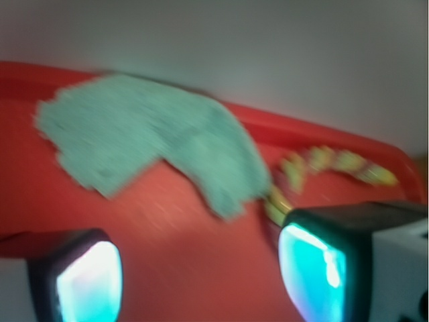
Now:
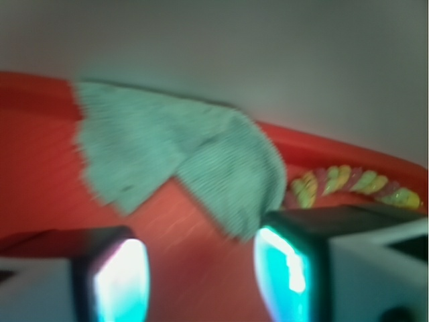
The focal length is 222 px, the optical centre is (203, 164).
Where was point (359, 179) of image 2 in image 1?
[339, 159]
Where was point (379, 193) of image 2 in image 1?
[357, 172]
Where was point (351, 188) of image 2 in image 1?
[333, 168]
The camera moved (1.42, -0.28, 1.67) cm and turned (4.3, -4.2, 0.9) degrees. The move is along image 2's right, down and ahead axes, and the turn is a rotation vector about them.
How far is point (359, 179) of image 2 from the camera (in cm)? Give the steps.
Same point in image 1: (339, 159)
Lens distortion: too large to triangulate
Depth by eye ≈ 13.7 cm
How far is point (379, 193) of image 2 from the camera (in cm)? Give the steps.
Same point in image 1: (357, 172)
Lens distortion: too large to triangulate
Depth by eye ≈ 13.9 cm
